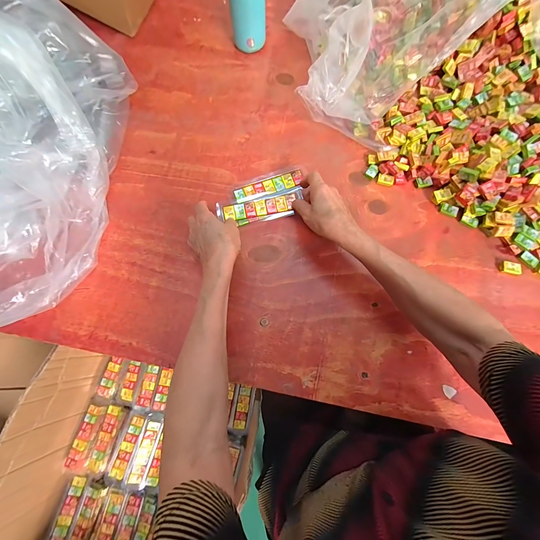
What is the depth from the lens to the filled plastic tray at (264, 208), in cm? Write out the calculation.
Edge pixels: (217, 216), (302, 199)
Real size parallel to the image plane: about 14.1 cm
Apparent size = sqrt((302 - 217)^2 + (216 - 199)^2) = 87 px
Focal length: about 250 px
Depth = focal length * real size / apparent size = 250 * 14.1 / 87 = 40.5 cm
